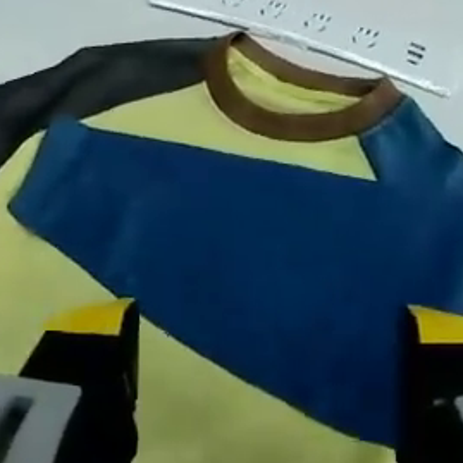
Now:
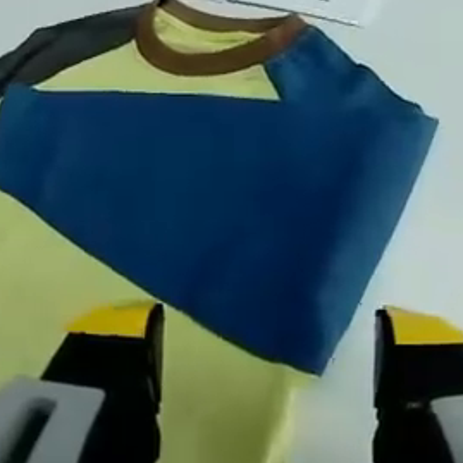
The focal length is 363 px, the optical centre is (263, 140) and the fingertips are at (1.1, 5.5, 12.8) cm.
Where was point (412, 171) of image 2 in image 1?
out of view
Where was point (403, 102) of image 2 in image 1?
out of view
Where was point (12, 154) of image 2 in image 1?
[60, 201]
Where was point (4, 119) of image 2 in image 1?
[48, 158]
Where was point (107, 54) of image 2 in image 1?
[172, 94]
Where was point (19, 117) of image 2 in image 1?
[68, 158]
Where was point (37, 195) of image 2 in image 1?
[90, 253]
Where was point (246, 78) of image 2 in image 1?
[338, 150]
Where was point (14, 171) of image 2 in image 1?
[62, 222]
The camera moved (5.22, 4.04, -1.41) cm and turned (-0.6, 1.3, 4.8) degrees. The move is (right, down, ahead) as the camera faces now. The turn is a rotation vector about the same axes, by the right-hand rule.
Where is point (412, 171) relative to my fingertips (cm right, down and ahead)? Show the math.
Match in image 1: out of view, so can't triangulate
Depth by eye ≈ 18.1 cm
Right of the camera ≈ 7.9 cm
Down from the camera ≈ 1.7 cm
From the fingertips = (right, down, depth) − fingertips = (7.9, 1.7, 18.1) − (1.1, 5.5, 12.8) = (6.8, -3.8, 5.3) cm
Between the fingers? no
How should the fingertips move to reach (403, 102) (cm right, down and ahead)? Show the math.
Match in image 1: out of view, so can't triangulate
Depth by eye ≈ 20.6 cm
Right of the camera ≈ 8.4 cm
Down from the camera ≈ -2.3 cm
From the fingertips = (right, down, depth) − fingertips = (8.4, -2.3, 20.6) − (1.1, 5.5, 12.8) = (7.3, -7.8, 7.8) cm
Between the fingers? no
